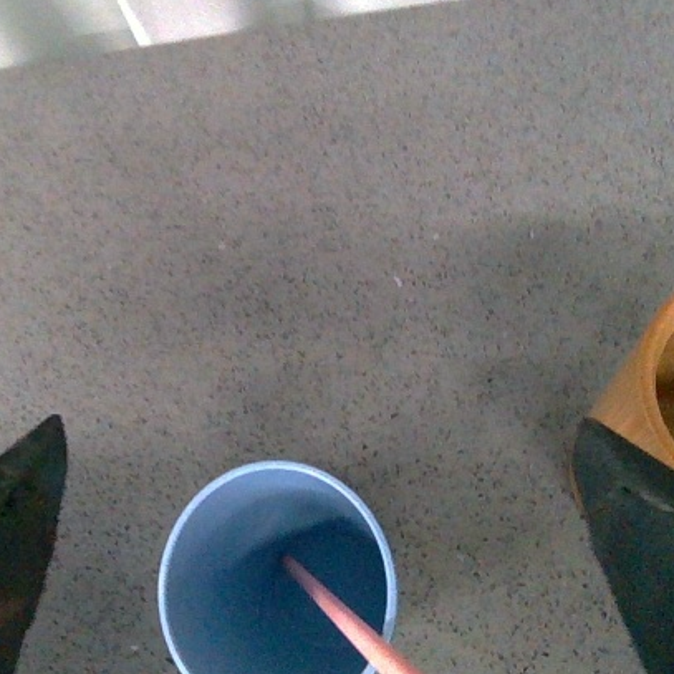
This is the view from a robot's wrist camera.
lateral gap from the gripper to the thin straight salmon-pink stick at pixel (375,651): 0.024 m right
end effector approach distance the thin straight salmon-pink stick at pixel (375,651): 0.025 m
